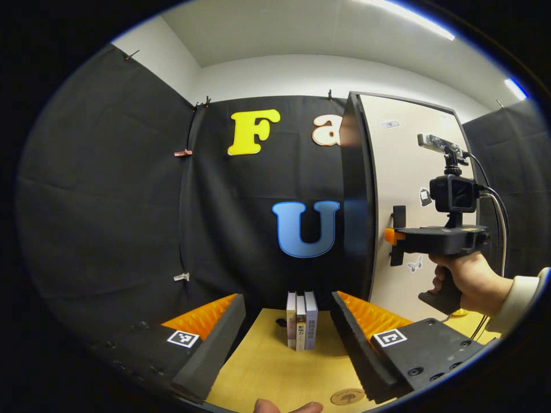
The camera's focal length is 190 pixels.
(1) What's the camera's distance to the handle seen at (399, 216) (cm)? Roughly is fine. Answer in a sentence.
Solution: It's 33 centimeters away.
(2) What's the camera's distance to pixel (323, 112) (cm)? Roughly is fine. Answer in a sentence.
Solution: It's 88 centimeters away.
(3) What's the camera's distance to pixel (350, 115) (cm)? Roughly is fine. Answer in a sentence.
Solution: It's 44 centimeters away.
